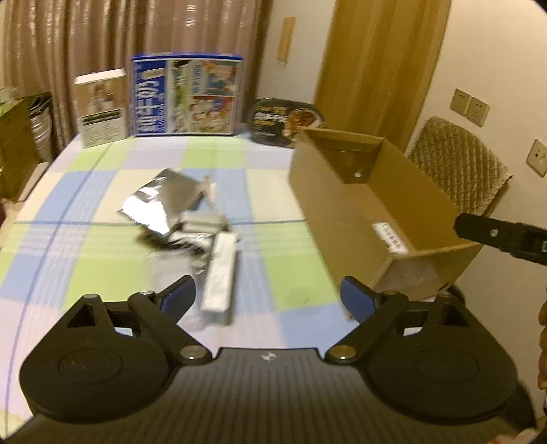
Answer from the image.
**Question:** Is the blue milk carton at pixel column 186, row 94 closer to the right or left edge of the photo?
**Answer:** Left.

**Question:** Trimming one side off the image so that the silver foil pouch stays in, which side goes, the left or right?
**Answer:** Right.

